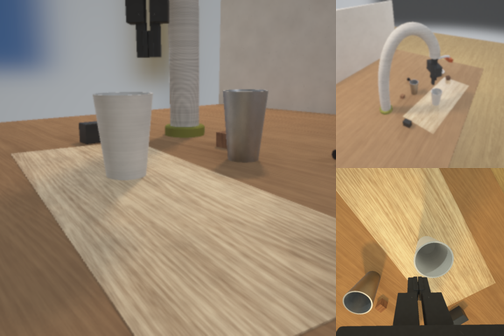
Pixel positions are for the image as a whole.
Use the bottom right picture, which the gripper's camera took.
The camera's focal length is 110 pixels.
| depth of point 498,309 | 430 millimeters. |
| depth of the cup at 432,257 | 301 millimeters. |
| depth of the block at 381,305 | 356 millimeters. |
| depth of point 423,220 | 302 millimeters. |
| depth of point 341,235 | 298 millimeters. |
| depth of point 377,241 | 310 millimeters. |
